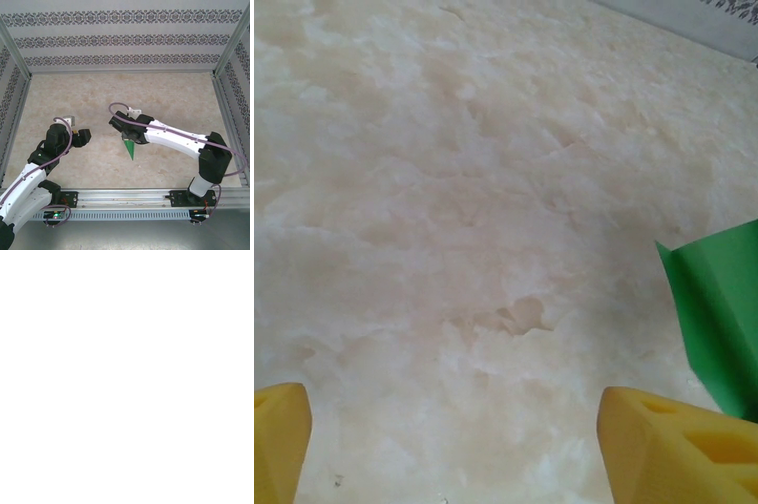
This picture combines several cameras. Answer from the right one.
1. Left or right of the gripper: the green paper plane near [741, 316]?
right
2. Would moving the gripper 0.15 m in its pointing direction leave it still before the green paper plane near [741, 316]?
no
